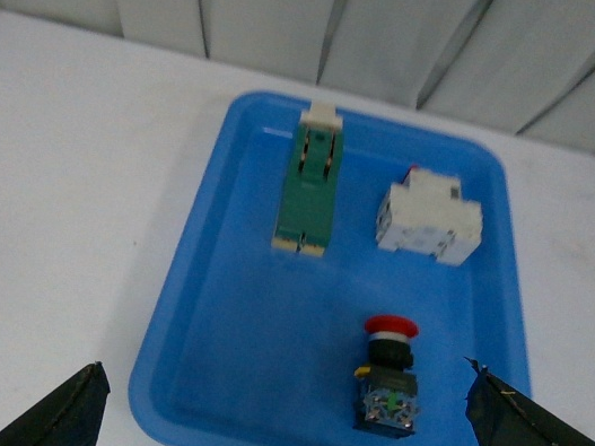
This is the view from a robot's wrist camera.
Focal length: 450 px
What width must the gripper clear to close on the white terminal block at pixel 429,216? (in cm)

8.0 cm

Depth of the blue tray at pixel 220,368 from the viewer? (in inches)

12.5 in

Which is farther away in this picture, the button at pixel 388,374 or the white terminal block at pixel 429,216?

the white terminal block

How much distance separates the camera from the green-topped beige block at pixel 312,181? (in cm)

37.2 cm

